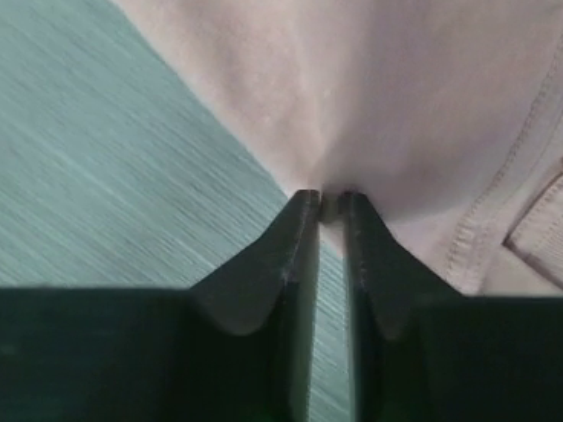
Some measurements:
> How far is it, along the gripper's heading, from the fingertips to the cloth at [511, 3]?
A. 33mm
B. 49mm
A. 33mm
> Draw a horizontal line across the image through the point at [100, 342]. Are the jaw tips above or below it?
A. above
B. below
A. above
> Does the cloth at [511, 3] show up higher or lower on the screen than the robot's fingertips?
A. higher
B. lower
A. higher
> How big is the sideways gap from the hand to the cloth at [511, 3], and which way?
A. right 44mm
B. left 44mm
A. right 44mm
